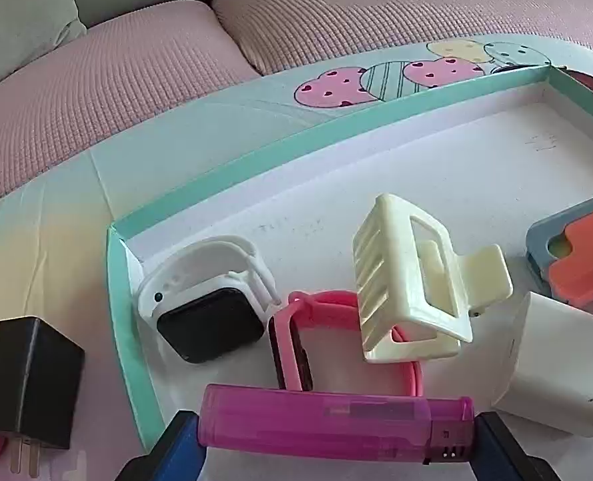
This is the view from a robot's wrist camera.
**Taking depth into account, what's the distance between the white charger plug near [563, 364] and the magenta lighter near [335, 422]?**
Around 3.0 inches.

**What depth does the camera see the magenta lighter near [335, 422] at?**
Around 4.0 inches.

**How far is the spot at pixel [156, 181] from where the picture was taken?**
Around 9.7 inches.

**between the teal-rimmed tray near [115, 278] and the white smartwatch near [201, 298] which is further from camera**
The teal-rimmed tray.

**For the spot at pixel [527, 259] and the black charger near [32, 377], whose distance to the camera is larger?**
The spot at pixel [527, 259].

